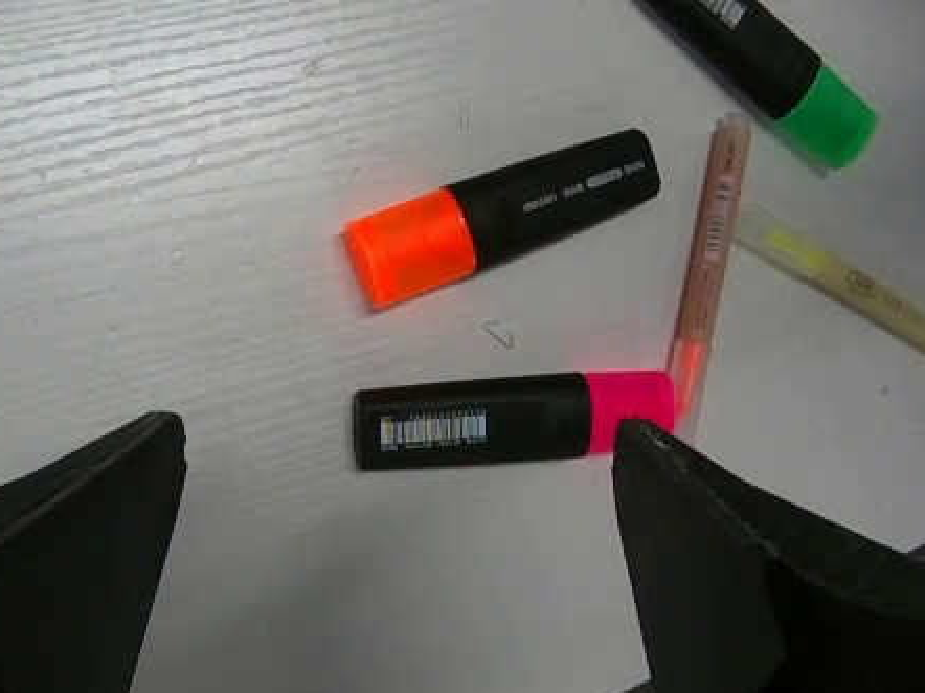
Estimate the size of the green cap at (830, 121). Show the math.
Actual size: about 2.5 cm
Edge pixels: (806, 151), (854, 92)
Size in pixels = sqrt((854 - 806)^2 + (151 - 92)^2) = 76 px
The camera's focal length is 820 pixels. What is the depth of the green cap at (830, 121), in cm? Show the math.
Distance from the camera = focal length * actual size / size in pixels = 820 * 2.5 / 76 = 27.0 cm
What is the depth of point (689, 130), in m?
0.28
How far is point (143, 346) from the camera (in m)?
0.23
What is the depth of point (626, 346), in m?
0.28
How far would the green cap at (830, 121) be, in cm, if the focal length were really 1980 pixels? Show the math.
Distance from the camera = focal length * actual size / size in pixels = 1980 * 2.5 / 76 = 65.1 cm
